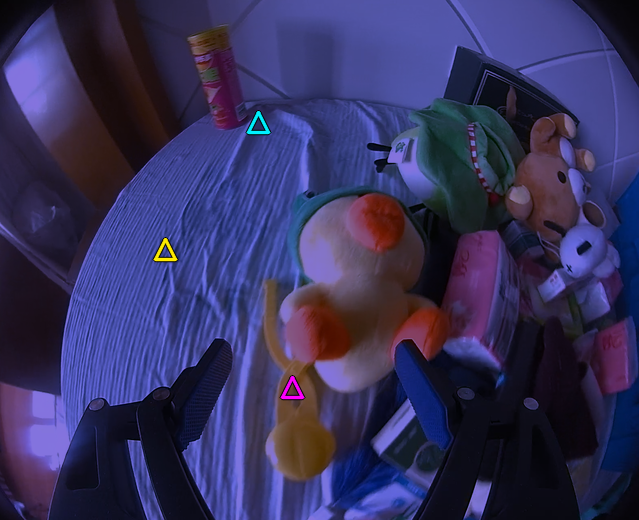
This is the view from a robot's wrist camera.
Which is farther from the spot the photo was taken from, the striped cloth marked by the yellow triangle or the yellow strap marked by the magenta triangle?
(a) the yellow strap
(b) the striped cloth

(b) the striped cloth

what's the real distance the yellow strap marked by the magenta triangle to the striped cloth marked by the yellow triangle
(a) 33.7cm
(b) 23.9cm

(b) 23.9cm

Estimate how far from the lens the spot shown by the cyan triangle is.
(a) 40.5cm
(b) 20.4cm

(a) 40.5cm

